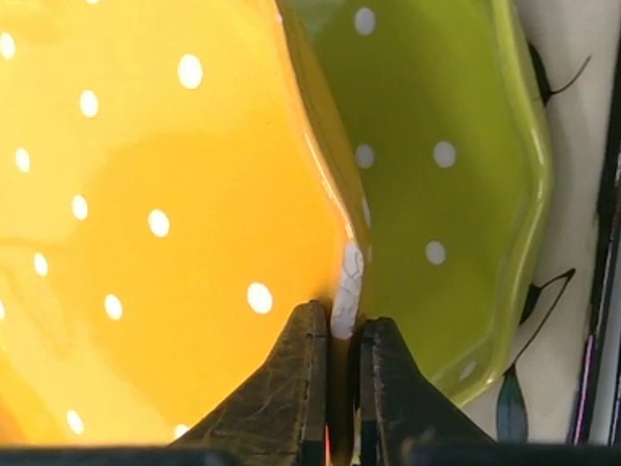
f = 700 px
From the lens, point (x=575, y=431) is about 18 centimeters away.
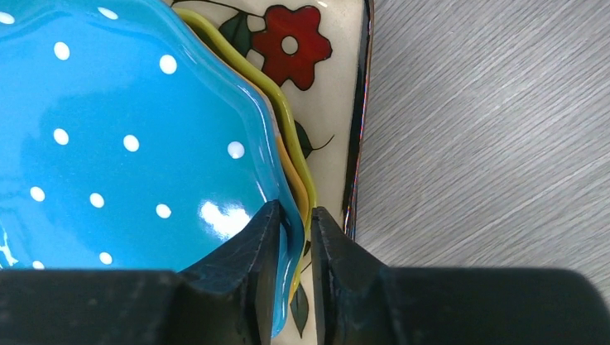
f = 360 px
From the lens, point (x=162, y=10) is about 13 centimeters away.
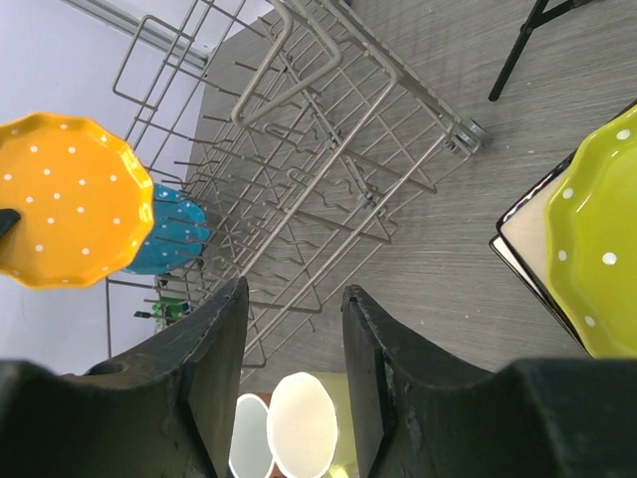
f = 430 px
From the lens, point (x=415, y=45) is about 49 centimeters away.
